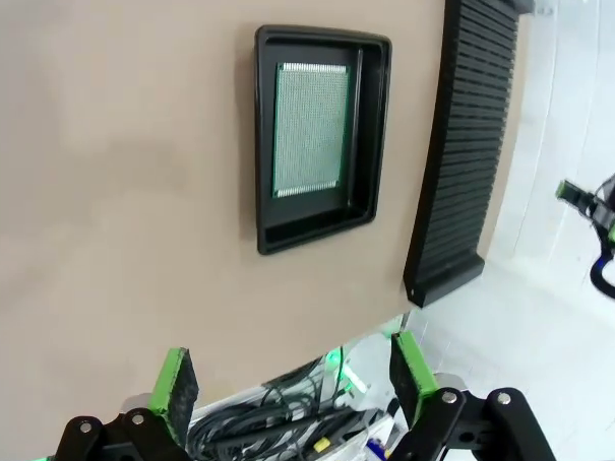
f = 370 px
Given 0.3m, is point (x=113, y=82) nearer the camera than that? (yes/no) yes
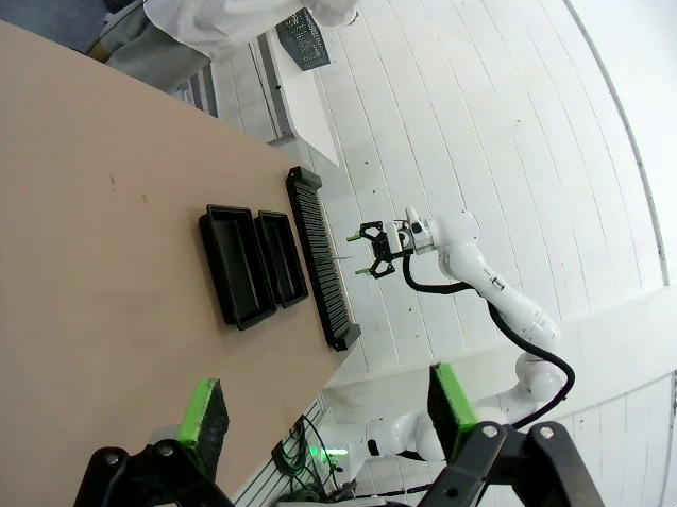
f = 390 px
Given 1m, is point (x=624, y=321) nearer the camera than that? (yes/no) no
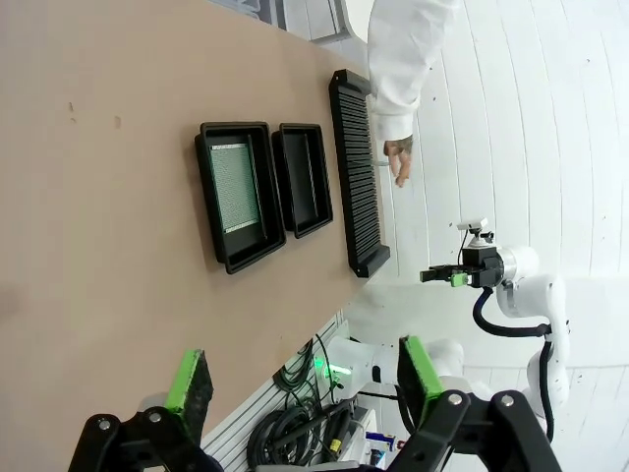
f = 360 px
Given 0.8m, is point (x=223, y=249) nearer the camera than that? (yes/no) yes
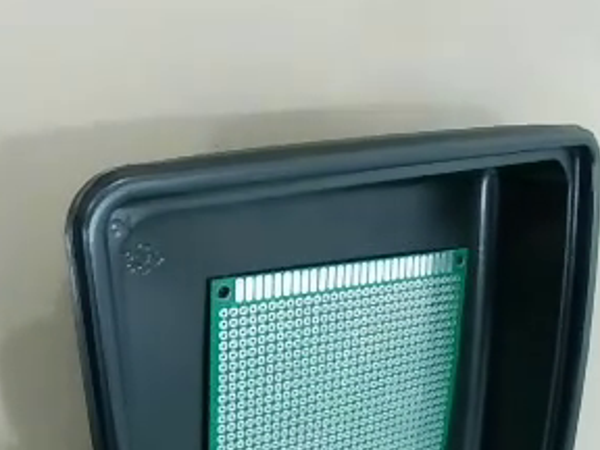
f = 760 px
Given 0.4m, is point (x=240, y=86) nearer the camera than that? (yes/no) yes
